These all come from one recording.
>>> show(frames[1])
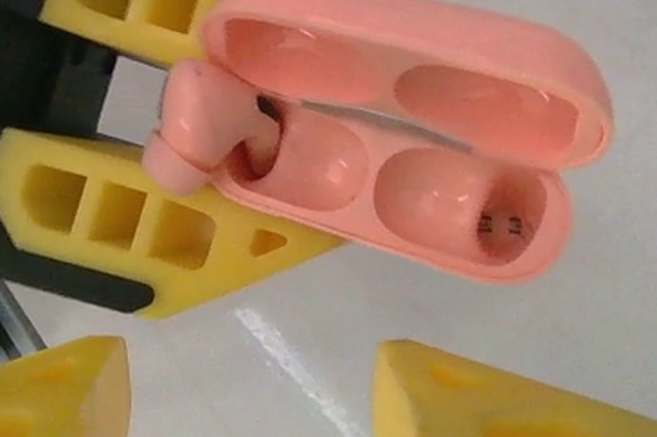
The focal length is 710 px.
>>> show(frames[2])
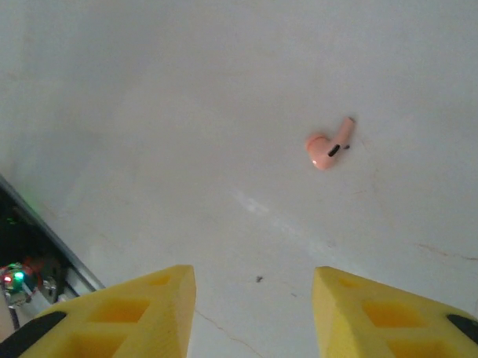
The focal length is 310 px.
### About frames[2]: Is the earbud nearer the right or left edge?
Right

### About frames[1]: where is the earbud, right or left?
Left

